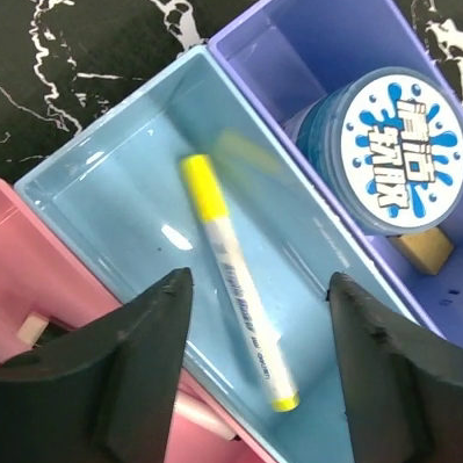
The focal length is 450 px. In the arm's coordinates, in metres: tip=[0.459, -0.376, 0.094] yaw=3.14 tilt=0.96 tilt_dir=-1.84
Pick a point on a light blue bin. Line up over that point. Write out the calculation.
Light blue bin: at (111, 195)
Where the gripper would land: (206, 269)
Gap right in the image ≈ -0.044 m
Gap up in the image ≈ 0.034 m
Image right, in the arm's axes = (cos(yaw), sin(yaw)) = (cos(3.14), sin(3.14)) = (-1.000, 0.002)
Image up, in the arm's axes = (-sin(yaw), cos(yaw)) = (-0.002, -1.000)
Move = gap right * image right + gap up * image up = -0.044 * (-1.000, 0.002) + 0.034 * (-0.002, -1.000) = (0.044, -0.034) m
New position = tip + move = (0.459, -0.376) + (0.044, -0.034) = (0.503, -0.410) m
Length of the move = sqrt(0.044^2 + (-0.034)^2) = 0.056 m
Lined up already (within 0.02 m)? 0.056 >= 0.02, so no
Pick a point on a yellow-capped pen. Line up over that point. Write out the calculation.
Yellow-capped pen: at (199, 173)
Where the gripper would land: (206, 269)
Gap right in the image ≈ -0.006 m
Gap up in the image ≈ 0.045 m
Image right, in the arm's axes = (cos(yaw), sin(yaw)) = (cos(3.14), sin(3.14)) = (-1.000, 0.002)
Image up, in the arm's axes = (-sin(yaw), cos(yaw)) = (-0.002, -1.000)
Move = gap right * image right + gap up * image up = -0.006 * (-1.000, 0.002) + 0.045 * (-0.002, -1.000) = (0.006, -0.045) m
New position = tip + move = (0.459, -0.376) + (0.006, -0.045) = (0.465, -0.421) m
Length of the move = sqrt(0.006^2 + (-0.045)^2) = 0.045 m
Lined up already (within 0.02 m)? 0.045 >= 0.02, so no
